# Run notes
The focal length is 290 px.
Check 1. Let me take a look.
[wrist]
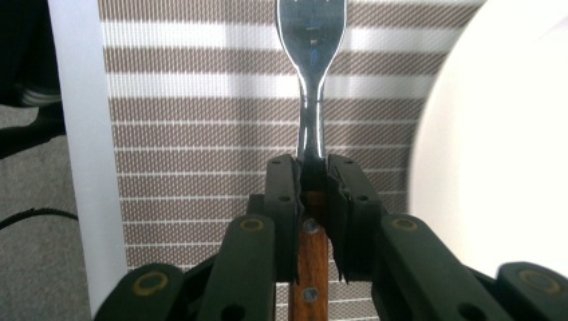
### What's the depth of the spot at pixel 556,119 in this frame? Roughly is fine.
16 cm

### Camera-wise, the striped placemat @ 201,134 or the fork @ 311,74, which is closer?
the fork

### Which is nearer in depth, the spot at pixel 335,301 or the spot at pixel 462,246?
the spot at pixel 462,246

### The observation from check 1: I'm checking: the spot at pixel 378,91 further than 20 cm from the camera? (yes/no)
no

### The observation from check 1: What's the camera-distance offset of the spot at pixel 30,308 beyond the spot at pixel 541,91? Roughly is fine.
61 cm

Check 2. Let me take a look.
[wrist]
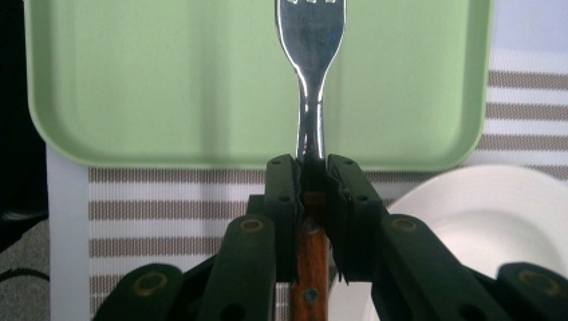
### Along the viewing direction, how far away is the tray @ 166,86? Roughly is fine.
17 cm

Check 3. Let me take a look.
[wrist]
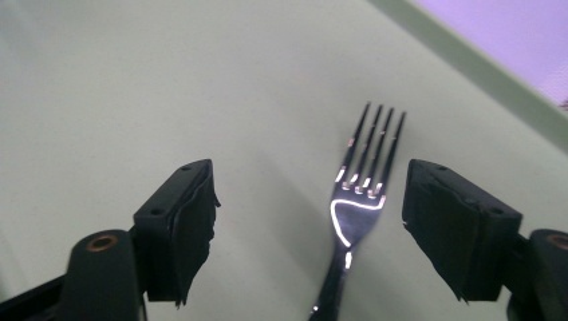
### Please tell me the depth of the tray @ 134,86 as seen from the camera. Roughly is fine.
18 cm

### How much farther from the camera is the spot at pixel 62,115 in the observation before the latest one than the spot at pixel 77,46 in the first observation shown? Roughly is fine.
4 cm

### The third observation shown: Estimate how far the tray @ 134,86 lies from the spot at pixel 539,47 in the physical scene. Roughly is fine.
24 cm

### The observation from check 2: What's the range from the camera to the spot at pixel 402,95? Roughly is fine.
20 cm

